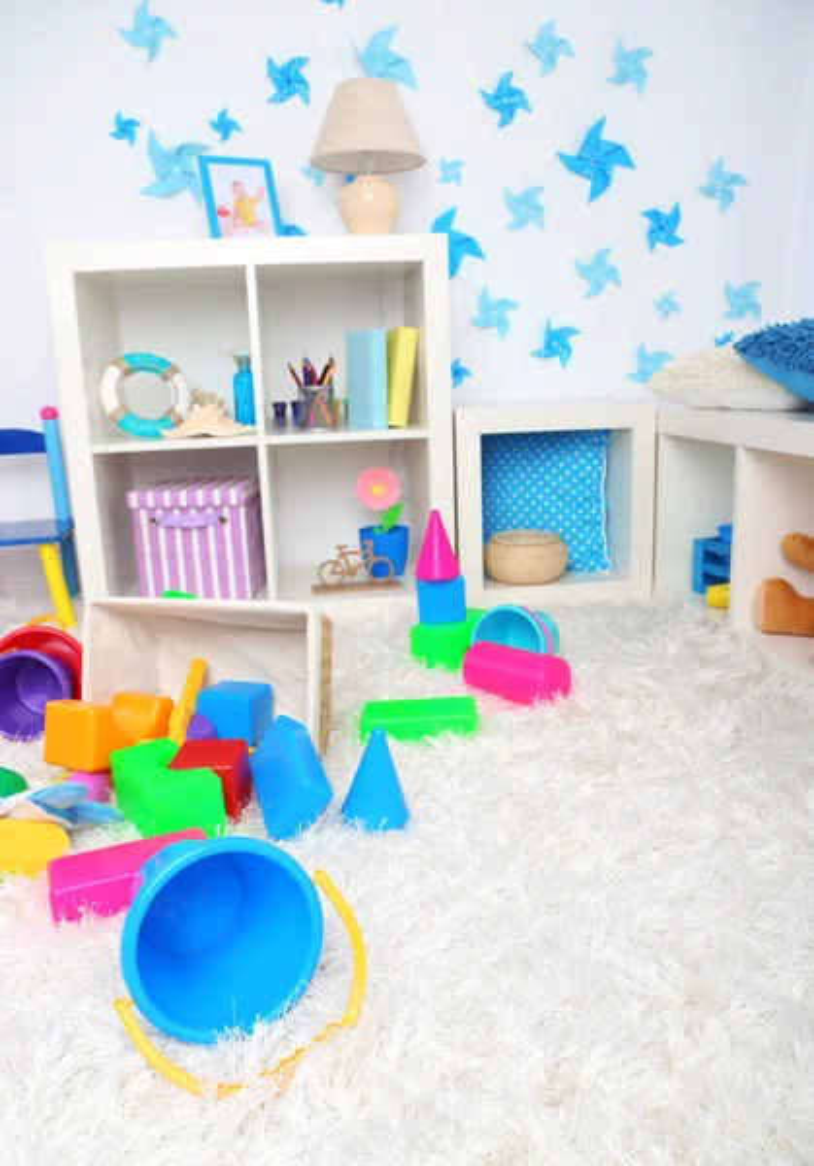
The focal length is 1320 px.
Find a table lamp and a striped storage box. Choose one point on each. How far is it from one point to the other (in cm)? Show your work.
Table lamp: at (368, 152), depth ≈ 261.2 cm
Striped storage box: at (199, 537), depth ≈ 258.5 cm
Gap in the image plane ≈ 83.0 cm
Depth gap = 261.2 − 258.5 = 2.7 cm
Total distance = √(gap in the image plane² + depth gap²) = √(83.0² + 2.7²) = 83.0 cm
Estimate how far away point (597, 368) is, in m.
2.972
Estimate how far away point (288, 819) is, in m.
1.664
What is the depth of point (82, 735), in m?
1.801
